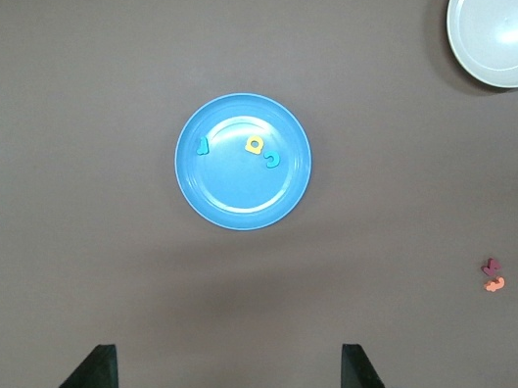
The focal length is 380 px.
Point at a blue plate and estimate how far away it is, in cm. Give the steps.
Position in the image: (244, 163)
Endpoints: (243, 93), (243, 229)
Apparent size = 229 - 93 = 136 px
Actual size ~ 19.8 cm
Depth = focal length * actual size / apparent size = 380 * 19.8 / 136 = 55.3 cm
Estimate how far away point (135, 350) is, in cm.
61.6
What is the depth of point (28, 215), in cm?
57.8
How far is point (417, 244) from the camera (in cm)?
60.4
